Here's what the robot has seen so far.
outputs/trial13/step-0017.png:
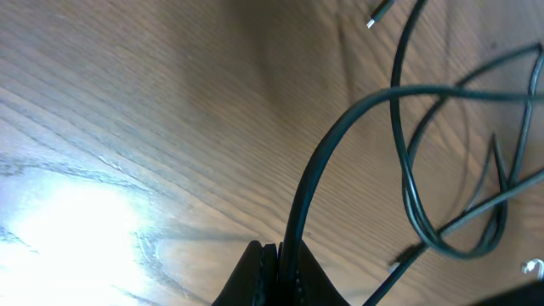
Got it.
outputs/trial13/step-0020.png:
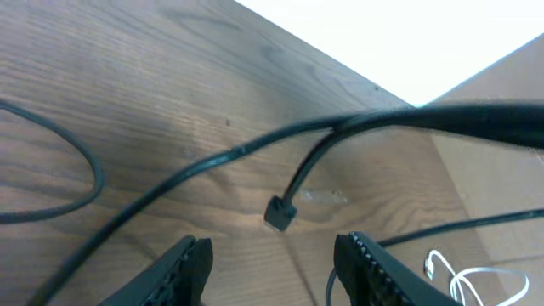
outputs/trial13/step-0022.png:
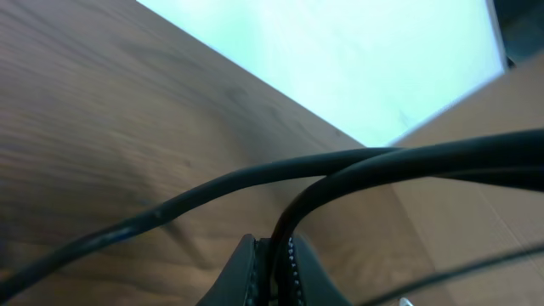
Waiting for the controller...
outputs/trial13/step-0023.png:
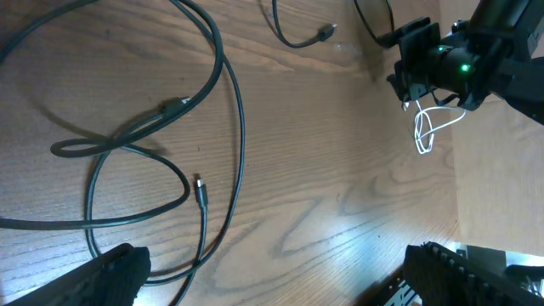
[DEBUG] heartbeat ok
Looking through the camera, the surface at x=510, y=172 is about 71.2 cm away.
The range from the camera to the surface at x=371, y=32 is 49.9 cm.
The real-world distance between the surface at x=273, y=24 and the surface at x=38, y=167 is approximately 28.2 cm.
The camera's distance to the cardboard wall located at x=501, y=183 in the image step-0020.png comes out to 54.3 cm.
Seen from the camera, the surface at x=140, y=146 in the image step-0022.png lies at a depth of 23.0 cm.
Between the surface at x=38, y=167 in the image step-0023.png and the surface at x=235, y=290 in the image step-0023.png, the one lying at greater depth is the surface at x=235, y=290 in the image step-0023.png.
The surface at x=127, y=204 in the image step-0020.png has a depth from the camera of 19.1 cm.
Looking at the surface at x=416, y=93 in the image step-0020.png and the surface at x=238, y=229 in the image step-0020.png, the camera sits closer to the surface at x=238, y=229 in the image step-0020.png.
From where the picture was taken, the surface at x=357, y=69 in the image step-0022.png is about 51.1 cm away.
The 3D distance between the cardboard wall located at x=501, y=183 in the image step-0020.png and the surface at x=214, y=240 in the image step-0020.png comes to 59.5 cm.
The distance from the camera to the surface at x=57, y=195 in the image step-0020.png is 16.8 cm.
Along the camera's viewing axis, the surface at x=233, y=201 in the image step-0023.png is 30.1 cm out.
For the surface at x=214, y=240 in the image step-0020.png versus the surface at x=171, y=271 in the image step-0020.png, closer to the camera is the surface at x=171, y=271 in the image step-0020.png.
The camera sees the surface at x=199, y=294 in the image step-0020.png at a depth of 8.4 cm.
